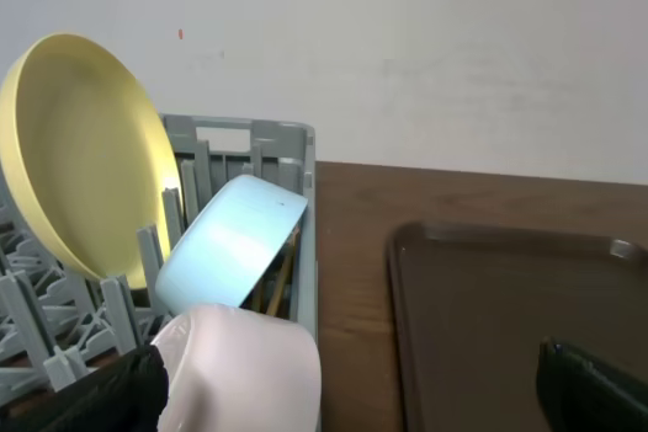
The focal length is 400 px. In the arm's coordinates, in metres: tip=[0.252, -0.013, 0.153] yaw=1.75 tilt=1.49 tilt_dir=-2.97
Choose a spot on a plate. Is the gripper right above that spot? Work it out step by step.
Plate: at (78, 161)
Spot straight below the gripper: below the image
Gap right in the image ≈ -0.186 m
Gap up in the image ≈ 0.200 m
Image right, in the arm's axes = (cos(yaw), sin(yaw)) = (cos(1.75), sin(1.75)) = (-0.178, 0.984)
Image up, in the arm's axes = (-sin(yaw), cos(yaw)) = (-0.984, -0.178)
Move = gap right × image right + gap up × image up = -0.186 × (-0.178, 0.984) + 0.200 × (-0.984, -0.178) = (-0.164, -0.219) m
New position = tip + move = (0.252, -0.013) + (-0.164, -0.219) = (0.088, -0.232) m
Distance to move = √((-0.164)² + (-0.219)²) = 0.274 m
Lined up (within 0.02 m)? 0.274 ≥ 0.02, so no
